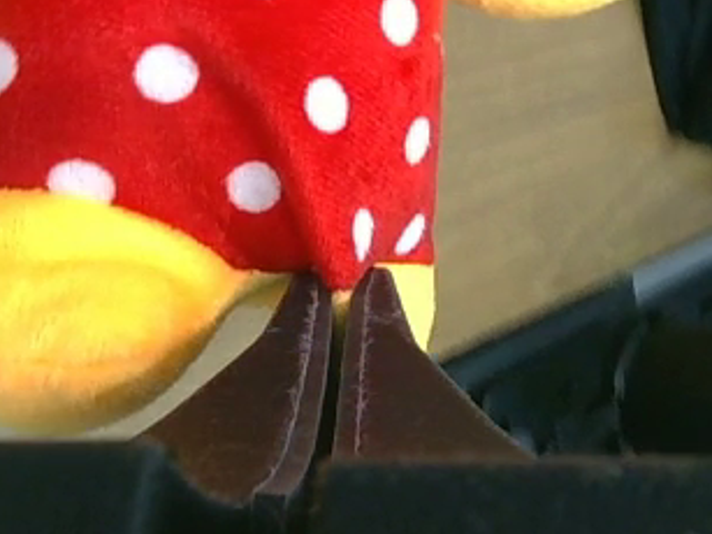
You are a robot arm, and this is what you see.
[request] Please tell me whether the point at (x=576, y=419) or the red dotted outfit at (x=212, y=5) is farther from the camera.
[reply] the point at (x=576, y=419)
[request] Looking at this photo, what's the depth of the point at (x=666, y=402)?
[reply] ~36.4 cm
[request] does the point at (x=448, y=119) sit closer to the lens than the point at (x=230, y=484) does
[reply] nope
